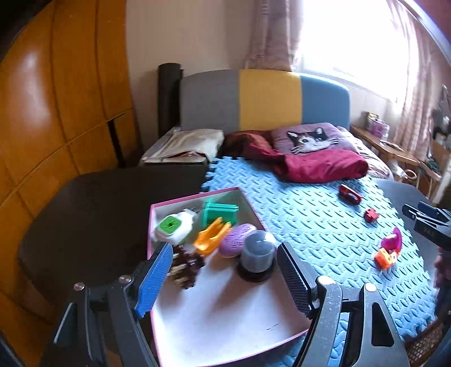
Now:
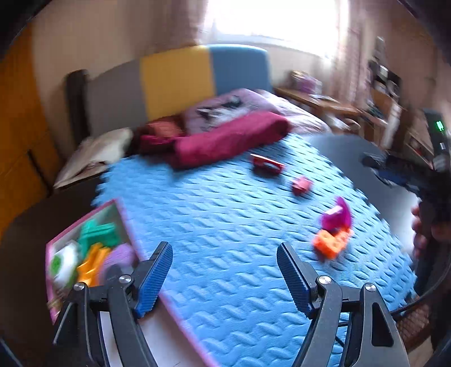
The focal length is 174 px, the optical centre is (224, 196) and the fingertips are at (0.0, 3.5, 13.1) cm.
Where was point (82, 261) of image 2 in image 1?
[202, 228]
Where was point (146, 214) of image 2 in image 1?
[260, 207]
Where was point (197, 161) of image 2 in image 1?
[300, 178]
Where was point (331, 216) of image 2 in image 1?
[389, 239]
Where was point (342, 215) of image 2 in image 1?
[396, 241]
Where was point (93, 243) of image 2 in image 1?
[215, 216]
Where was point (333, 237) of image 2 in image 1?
[388, 254]
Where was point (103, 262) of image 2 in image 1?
[226, 234]
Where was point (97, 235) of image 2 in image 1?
[220, 211]
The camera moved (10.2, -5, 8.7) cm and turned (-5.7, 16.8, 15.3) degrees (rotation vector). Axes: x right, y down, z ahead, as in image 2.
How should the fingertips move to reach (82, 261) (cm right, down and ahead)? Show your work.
In image 1: (202, 228)
Lens distortion: too large to triangulate
Estimated depth: about 18.0 cm
Right of the camera: about -21.1 cm
Down from the camera: about 9.7 cm
Offset = (right, down, depth) - fingertips = (-21.1, 9.7, 18.0) - (0.0, 3.5, 13.1) = (-21.1, 6.2, 4.9) cm
Between the fingers? no
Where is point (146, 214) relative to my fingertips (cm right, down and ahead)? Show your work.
In image 1: (260, 207)
Lens distortion: too large to triangulate
Estimated depth: about 27.7 cm
Right of the camera: about -13.3 cm
Down from the camera: about 3.0 cm
Offset = (right, down, depth) - fingertips = (-13.3, 3.0, 27.7) - (0.0, 3.5, 13.1) = (-13.3, -0.5, 14.6) cm
Between the fingers? no
